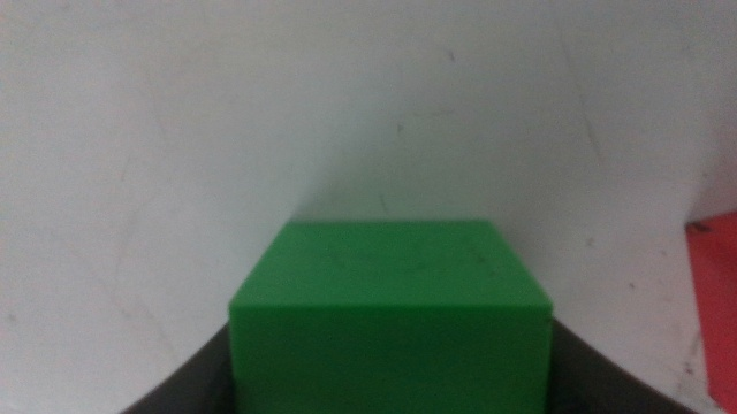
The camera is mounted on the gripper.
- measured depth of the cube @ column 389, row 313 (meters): 0.085
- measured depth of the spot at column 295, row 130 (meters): 0.123
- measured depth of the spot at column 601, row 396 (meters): 0.076
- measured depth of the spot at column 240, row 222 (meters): 0.129
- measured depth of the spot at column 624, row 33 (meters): 0.115
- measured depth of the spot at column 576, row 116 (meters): 0.120
